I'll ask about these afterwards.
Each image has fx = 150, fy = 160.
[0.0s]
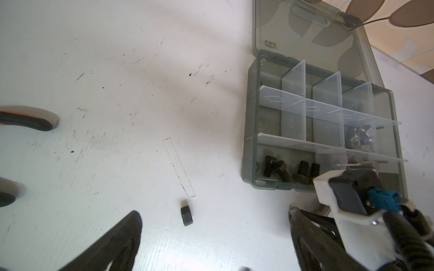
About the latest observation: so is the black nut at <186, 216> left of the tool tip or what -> yes
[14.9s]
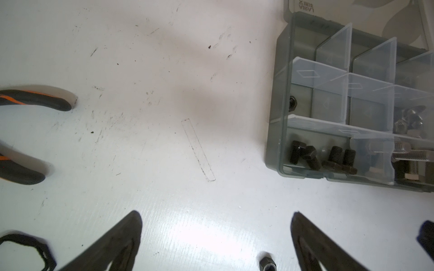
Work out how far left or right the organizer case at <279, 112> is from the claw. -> Something like 8.2 cm to the right.
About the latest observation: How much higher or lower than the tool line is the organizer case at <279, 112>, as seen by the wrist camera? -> You need 2.3 cm up.
